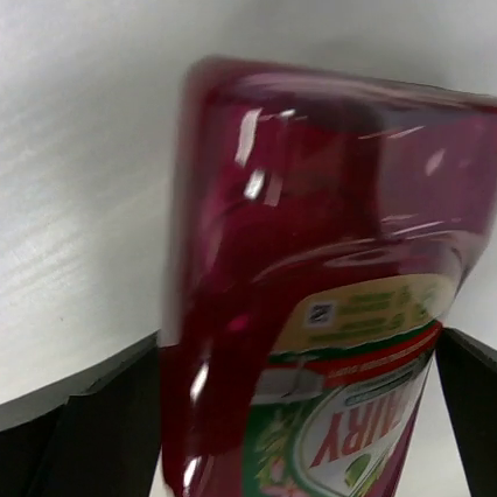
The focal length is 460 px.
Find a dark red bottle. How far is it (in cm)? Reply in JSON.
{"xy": [336, 197], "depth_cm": 10.0}
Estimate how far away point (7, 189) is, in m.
0.124
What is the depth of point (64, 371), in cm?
14.9
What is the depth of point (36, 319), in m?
0.140
